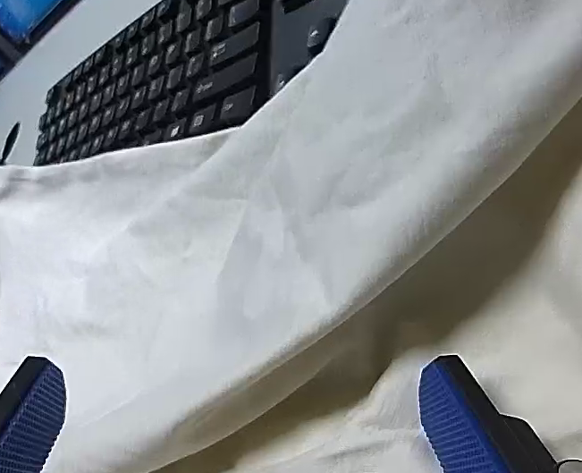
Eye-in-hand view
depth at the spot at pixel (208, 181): 8.9 inches.
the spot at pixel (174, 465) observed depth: 7.0 inches.
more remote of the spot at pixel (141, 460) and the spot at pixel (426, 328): The spot at pixel (141, 460).
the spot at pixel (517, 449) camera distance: 3.3 inches.
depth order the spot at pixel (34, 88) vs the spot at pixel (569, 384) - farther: The spot at pixel (34, 88).
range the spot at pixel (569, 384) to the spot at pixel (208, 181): 6.3 inches.
